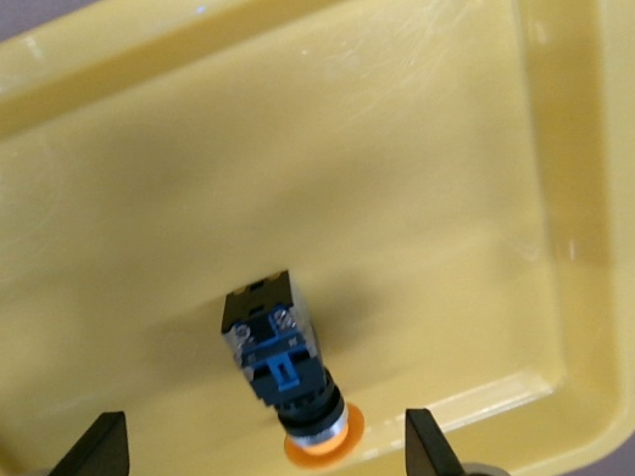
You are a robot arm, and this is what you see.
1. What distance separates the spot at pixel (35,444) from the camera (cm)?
22.2 centimetres
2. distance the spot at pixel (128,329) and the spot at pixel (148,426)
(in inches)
2.3 inches
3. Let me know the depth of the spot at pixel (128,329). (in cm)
20.3 centimetres
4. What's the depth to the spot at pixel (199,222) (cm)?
18.8 centimetres
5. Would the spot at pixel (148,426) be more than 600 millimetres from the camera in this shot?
no
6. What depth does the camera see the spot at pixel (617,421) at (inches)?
9.0 inches
